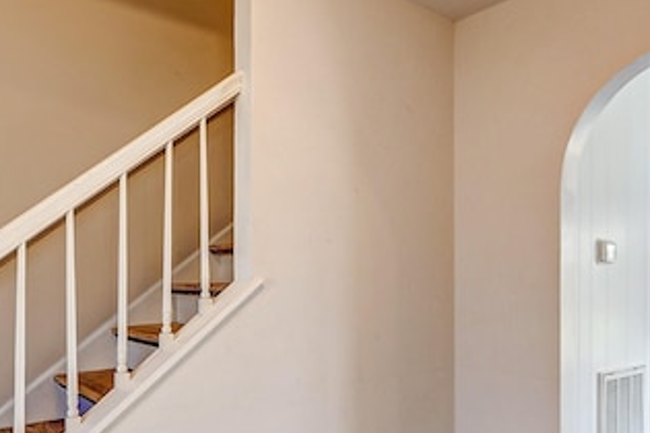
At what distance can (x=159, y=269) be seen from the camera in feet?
9.49

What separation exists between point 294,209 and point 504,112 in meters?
1.00

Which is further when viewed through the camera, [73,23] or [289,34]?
[73,23]

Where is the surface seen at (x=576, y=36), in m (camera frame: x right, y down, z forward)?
(0.97, -0.68, 2.15)

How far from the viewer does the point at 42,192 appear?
2601mm

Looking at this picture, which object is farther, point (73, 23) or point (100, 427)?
point (73, 23)

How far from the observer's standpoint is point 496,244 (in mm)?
2368

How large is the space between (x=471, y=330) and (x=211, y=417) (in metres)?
1.18

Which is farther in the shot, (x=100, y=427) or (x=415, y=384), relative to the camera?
(x=415, y=384)

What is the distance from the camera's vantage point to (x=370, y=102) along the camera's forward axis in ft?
7.78

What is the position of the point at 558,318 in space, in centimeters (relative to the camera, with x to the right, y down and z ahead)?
(91, 40, 208)

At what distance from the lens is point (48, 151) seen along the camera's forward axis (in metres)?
2.64

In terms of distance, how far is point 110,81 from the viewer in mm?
2815

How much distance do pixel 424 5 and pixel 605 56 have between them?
851 mm

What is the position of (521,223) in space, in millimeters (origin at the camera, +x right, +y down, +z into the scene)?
(813, 30, 2272)

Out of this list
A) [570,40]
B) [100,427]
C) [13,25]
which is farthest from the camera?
[13,25]

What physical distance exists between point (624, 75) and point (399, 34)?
94 cm

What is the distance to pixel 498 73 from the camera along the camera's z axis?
96.9 inches

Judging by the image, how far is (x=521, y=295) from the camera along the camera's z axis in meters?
2.23

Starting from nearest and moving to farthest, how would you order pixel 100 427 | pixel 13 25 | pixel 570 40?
1. pixel 100 427
2. pixel 570 40
3. pixel 13 25

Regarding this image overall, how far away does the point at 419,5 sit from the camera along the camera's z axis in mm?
2566

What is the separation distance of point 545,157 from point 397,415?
122 centimetres

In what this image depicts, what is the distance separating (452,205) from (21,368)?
1741 millimetres
